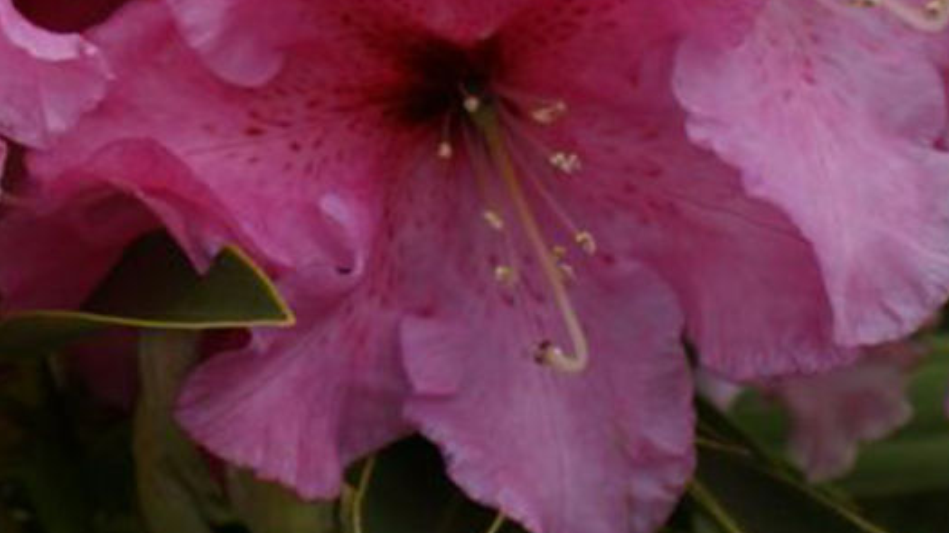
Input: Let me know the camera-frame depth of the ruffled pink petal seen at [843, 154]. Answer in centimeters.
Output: 49.2 centimeters
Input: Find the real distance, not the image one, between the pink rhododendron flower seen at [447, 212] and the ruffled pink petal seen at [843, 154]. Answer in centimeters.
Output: 5.4 centimeters
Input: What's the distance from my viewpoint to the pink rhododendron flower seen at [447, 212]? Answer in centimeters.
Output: 52.0 centimeters
